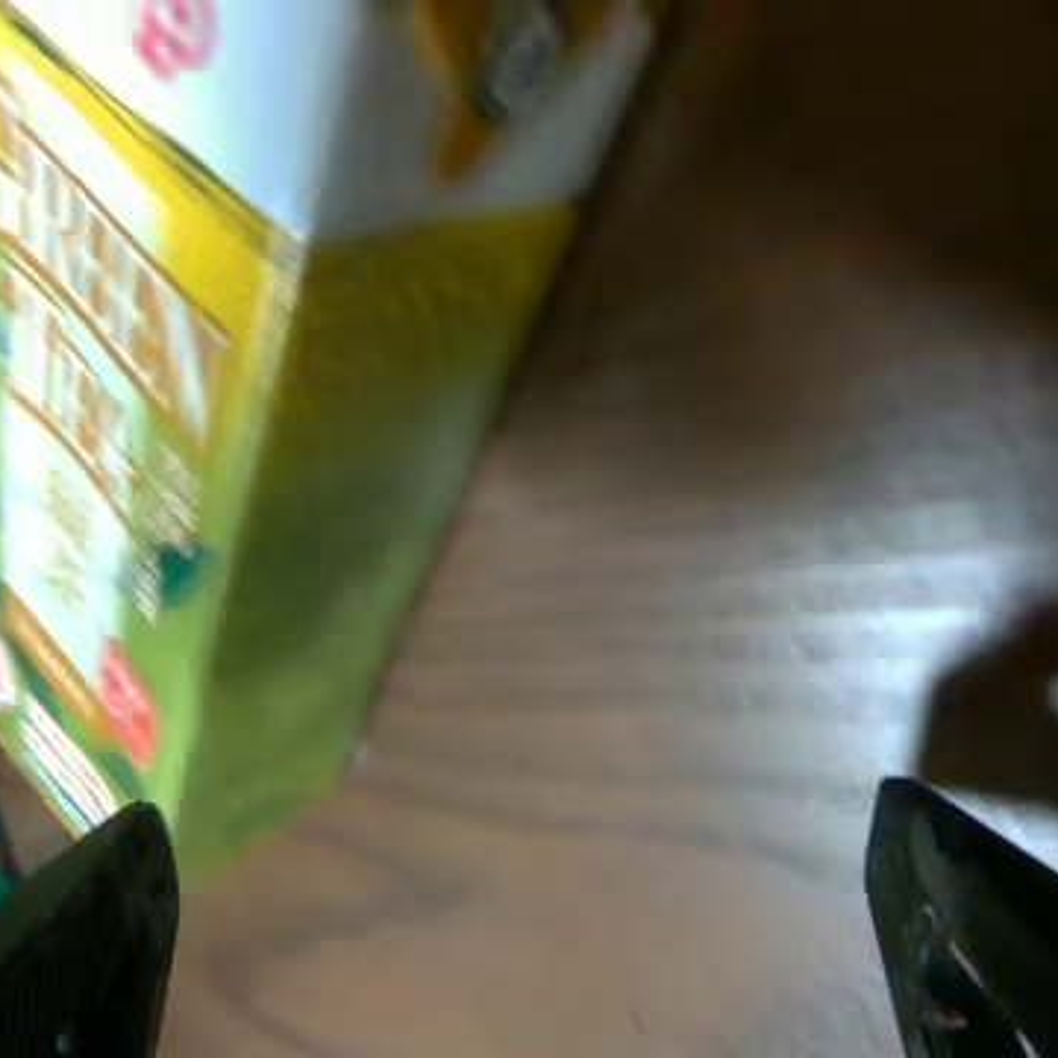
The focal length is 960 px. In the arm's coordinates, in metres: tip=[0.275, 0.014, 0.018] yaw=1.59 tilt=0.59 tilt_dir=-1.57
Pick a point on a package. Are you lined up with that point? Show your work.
Package: at (251, 186)
Where the gripper would land: (646, 715)
Gap right in the picture ≈ -0.014 m
Gap up in the picture ≈ 0.064 m
Picture right, in the arm's axes = (cos(yaw), sin(yaw)) = (cos(1.59), sin(1.59)) = (-0.019, 1.000)
Picture up, in the arm's axes = (-sin(yaw), cos(yaw)) = (-1.000, -0.019)
Move = gap right × picture right + gap up × picture up = -0.014 × (-0.019, 1.000) + 0.064 × (-1.000, -0.019) = (-0.064, -0.015) m
New position = tip + move = (0.275, 0.014) + (-0.064, -0.015) = (0.211, -0.001) m
Length of the move = √((-0.064)² + (-0.015)²) = 0.066 m
Lined up (within 0.02 m)? 0.066 ≥ 0.02, so no
